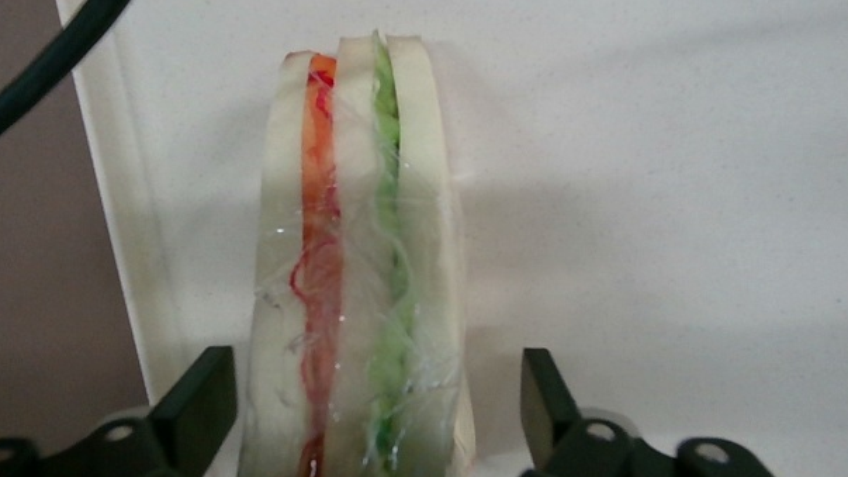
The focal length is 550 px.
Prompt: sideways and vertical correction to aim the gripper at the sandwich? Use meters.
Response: Left: 0.003 m; up: 0.030 m

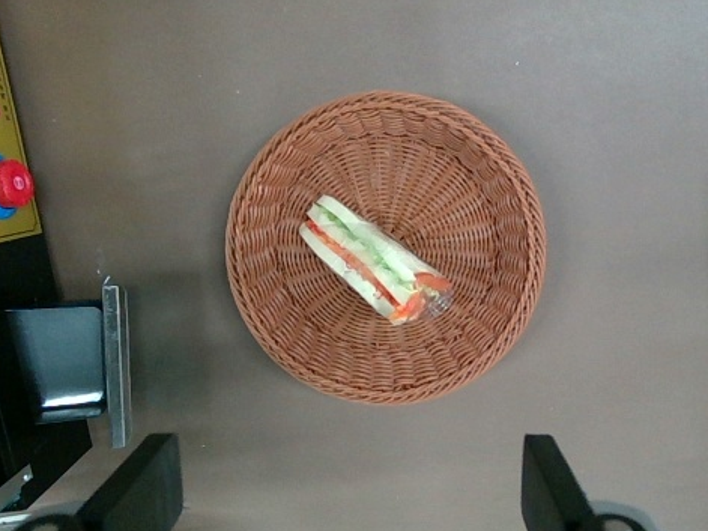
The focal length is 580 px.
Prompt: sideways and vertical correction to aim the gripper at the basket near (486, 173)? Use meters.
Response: Right: 0.095 m; up: 0.066 m

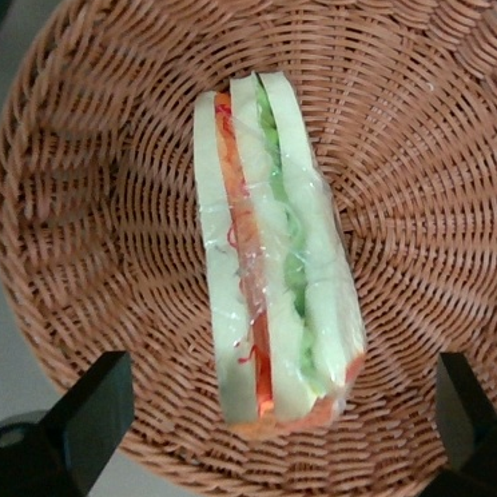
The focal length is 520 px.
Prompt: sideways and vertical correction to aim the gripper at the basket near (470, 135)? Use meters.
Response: Right: 0.084 m; up: 0.065 m

